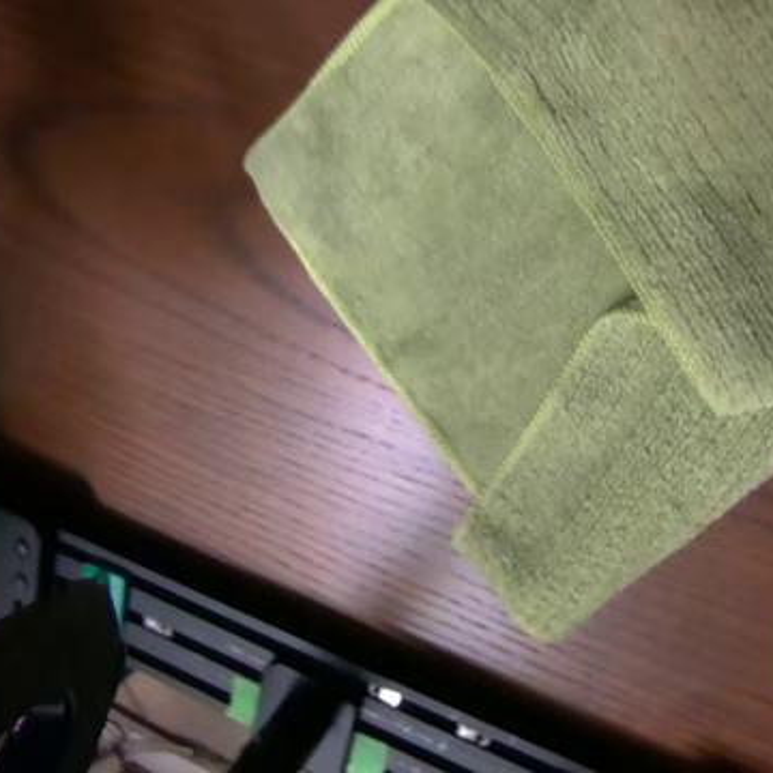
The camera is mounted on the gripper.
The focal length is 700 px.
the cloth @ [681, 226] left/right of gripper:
Right.
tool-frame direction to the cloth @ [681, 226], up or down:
Up.
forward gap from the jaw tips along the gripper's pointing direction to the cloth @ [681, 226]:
16 centimetres.
